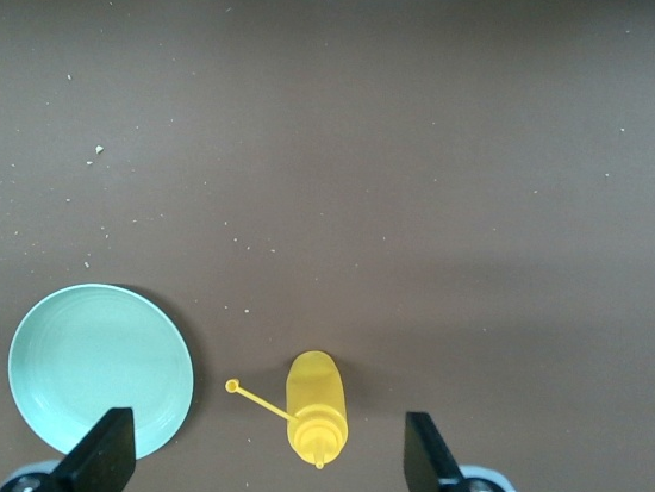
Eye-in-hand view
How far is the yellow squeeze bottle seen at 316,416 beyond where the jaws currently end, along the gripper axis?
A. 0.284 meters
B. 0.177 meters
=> B
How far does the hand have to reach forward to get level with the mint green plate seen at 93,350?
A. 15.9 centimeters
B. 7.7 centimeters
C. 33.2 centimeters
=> C
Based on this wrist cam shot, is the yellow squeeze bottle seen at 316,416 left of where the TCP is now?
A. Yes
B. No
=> B
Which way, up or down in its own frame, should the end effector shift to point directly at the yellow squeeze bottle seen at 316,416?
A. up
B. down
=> B
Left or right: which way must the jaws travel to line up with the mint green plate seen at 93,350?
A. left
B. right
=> A
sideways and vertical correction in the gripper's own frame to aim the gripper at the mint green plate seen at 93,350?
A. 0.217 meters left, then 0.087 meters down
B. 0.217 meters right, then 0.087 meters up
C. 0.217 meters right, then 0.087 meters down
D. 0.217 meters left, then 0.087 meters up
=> A
